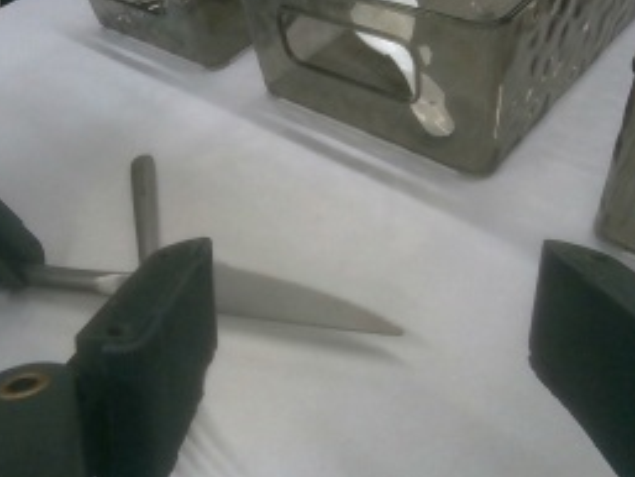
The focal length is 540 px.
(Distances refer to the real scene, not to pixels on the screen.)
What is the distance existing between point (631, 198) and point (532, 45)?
0.243 ft

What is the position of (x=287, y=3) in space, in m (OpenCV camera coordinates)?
(-0.014, -0.112, 0.254)

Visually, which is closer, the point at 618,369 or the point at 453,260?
the point at 618,369

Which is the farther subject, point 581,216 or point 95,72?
point 95,72

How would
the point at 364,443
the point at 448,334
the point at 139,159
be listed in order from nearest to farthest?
the point at 364,443, the point at 448,334, the point at 139,159

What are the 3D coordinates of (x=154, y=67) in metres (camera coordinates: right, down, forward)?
(-0.111, -0.117, 0.368)

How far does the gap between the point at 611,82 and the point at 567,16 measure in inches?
2.63

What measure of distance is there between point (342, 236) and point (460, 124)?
0.230 feet

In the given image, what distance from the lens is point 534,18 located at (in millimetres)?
206

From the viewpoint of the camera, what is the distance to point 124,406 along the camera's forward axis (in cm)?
6.7

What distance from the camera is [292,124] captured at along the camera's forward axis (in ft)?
0.982

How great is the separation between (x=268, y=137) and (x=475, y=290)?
0.146 m

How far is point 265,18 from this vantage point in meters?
0.275

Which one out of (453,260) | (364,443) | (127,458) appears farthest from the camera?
(453,260)

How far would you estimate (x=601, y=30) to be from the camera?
0.273 metres

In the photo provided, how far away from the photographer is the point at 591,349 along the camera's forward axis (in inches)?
3.21

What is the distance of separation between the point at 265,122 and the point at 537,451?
216mm

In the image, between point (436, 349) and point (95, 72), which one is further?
point (95, 72)

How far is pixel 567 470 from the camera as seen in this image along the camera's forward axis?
162 mm

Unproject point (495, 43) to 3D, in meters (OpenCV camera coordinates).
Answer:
(0.065, -0.072, 0.195)

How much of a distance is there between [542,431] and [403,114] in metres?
0.147

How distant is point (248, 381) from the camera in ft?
0.656

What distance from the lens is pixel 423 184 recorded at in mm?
252
